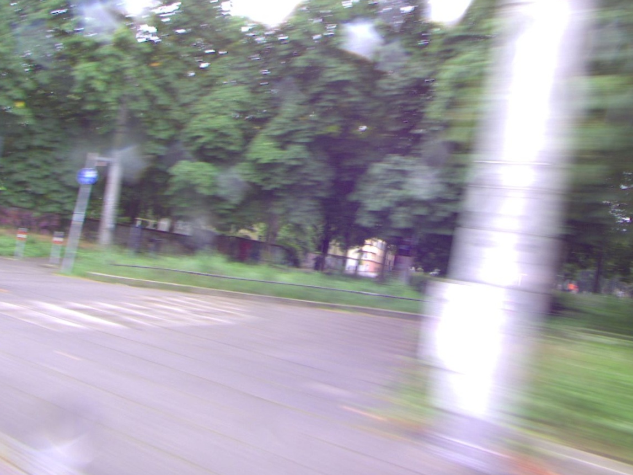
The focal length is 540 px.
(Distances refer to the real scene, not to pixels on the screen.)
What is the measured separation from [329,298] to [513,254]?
10146 mm

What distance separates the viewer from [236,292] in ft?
44.9

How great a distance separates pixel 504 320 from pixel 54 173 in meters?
23.4

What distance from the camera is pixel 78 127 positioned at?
82.9 feet

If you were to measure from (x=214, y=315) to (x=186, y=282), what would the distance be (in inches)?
158

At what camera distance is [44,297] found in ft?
32.1

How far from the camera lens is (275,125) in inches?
903

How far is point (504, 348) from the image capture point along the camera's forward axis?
3.71m

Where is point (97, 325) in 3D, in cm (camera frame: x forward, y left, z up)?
(763, 289, -115)

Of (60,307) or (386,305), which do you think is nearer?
(60,307)

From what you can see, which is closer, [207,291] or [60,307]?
[60,307]

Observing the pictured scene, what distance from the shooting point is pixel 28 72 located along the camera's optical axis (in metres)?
26.3

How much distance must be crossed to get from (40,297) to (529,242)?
8601 millimetres

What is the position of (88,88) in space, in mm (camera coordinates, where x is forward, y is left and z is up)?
(25134, 9708, 6150)

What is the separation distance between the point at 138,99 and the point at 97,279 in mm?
12242

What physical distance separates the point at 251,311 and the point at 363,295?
3994 mm

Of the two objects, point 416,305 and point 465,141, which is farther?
point 416,305

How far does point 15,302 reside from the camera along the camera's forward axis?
879cm

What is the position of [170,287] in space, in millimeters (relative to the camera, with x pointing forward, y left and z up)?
(13448, 3433, -1160)

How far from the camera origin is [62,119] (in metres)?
25.5

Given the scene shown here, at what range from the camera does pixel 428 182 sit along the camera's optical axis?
18.4 meters

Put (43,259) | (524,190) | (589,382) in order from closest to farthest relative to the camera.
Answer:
(524,190) < (589,382) < (43,259)

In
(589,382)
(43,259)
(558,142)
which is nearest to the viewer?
(589,382)
